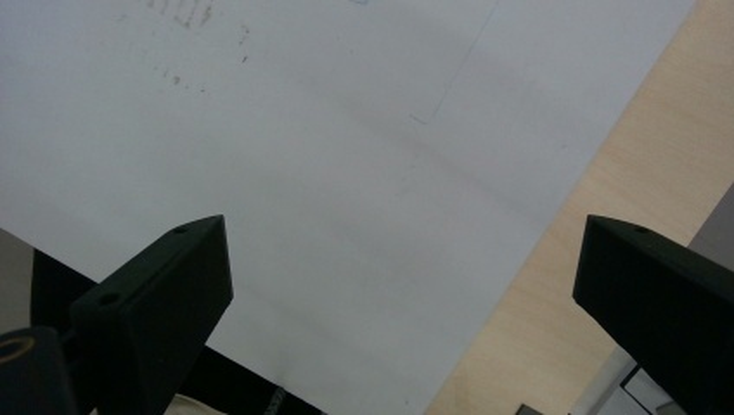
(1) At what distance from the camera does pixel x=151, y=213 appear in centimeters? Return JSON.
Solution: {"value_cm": 33.3}
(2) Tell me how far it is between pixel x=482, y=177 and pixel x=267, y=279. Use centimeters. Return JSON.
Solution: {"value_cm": 20.7}
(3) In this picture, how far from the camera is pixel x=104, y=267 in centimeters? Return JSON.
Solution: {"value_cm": 34.2}
